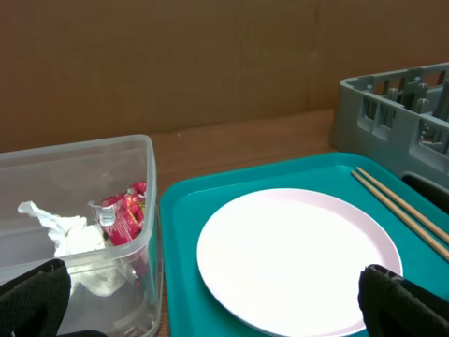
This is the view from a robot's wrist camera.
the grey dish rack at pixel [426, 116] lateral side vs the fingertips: right
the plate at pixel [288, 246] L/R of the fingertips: right
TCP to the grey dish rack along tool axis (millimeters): 262
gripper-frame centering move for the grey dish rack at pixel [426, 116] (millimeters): right: 237; down: 24
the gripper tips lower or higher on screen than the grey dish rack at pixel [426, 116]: lower
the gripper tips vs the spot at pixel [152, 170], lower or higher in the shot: lower
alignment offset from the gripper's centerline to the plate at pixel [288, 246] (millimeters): right: 74; down: 135
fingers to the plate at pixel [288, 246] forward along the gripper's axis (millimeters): 173
